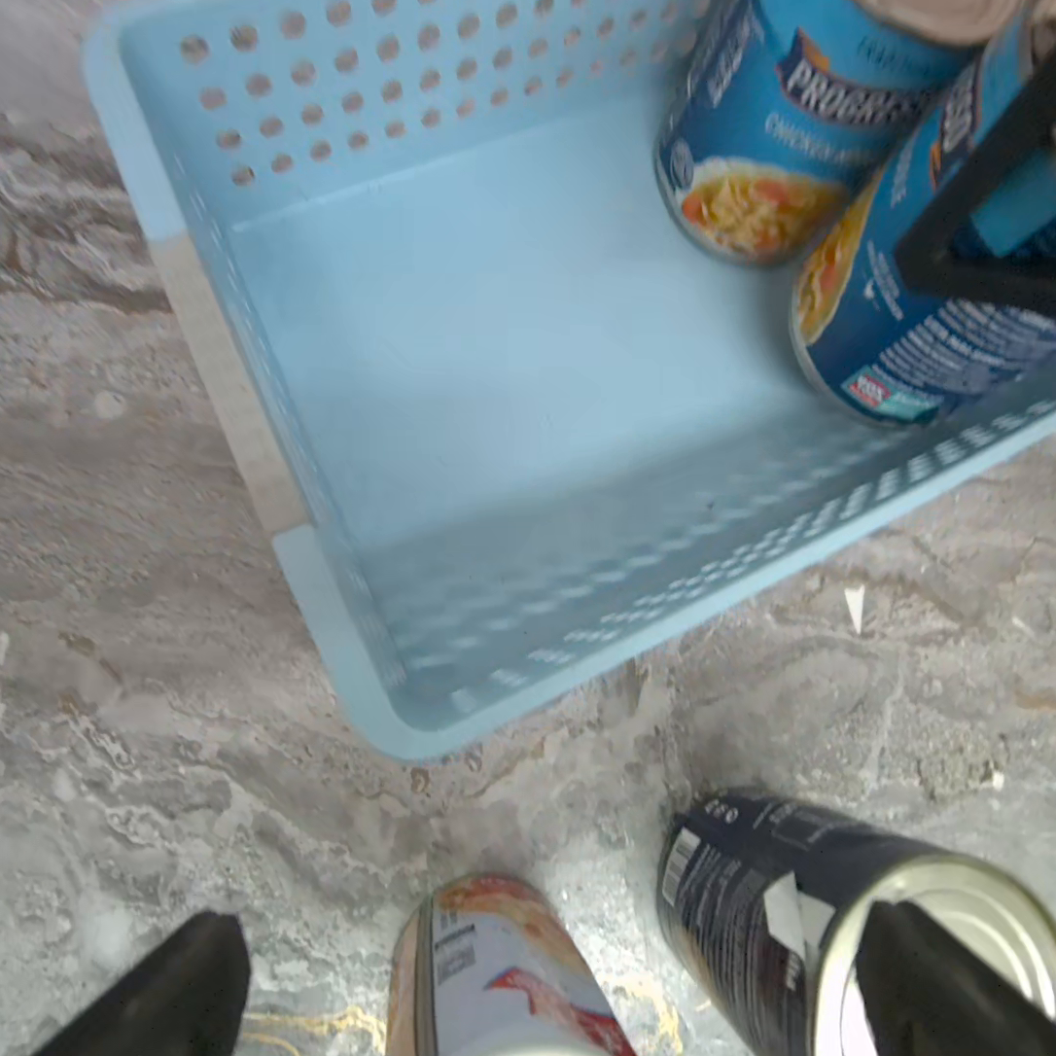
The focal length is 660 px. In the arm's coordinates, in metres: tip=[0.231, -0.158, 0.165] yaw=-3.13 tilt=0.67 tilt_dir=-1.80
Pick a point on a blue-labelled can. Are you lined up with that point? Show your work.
Blue-labelled can: pixel (832, 49)
Going straight down, the gripper lands at: (480, 774)
Gap right in the image ~ 0.093 m
Gap up in the image ~ 0.205 m
Image right, in the arm's axes = (cos(yaw), sin(yaw)) = (cos(-3.13), sin(-3.13)) = (-1.000, -0.012)
Image up, in the arm's axes = (-sin(yaw), cos(yaw)) = (0.012, -1.000)
Move = gap right * image right + gap up * image up = 0.093 * (-1.000, -0.012) + 0.205 * (0.012, -1.000) = (-0.091, -0.206) m
Target = tip + move = (0.231, -0.158) + (-0.091, -0.206) = (0.140, -0.364) m
Length of the move = sqrt((-0.091)**2 + (-0.206)**2) = 0.225 m
Lined up (within 0.02 m)? 0.225 >= 0.02, so no
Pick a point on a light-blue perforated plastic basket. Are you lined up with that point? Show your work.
Light-blue perforated plastic basket: pixel (541, 450)
Going straight down, the gripper lands at: (480, 774)
Gap right in the image ~ 0.021 m
Gap up in the image ~ 0.117 m
Image right, in the arm's axes = (cos(yaw), sin(yaw)) = (cos(-3.13), sin(-3.13)) = (-1.000, -0.012)
Image up, in the arm's axes = (-sin(yaw), cos(yaw)) = (0.012, -1.000)
Move = gap right * image right + gap up * image up = 0.021 * (-1.000, -0.012) + 0.117 * (0.012, -1.000) = (-0.020, -0.117) m
Target = tip + move = (0.231, -0.158) + (-0.020, -0.117) = (0.211, -0.275) m
Length of the move = sqrt((-0.020)**2 + (-0.117)**2) = 0.119 m
Lined up (within 0.02 m)? 0.119 >= 0.02, so no
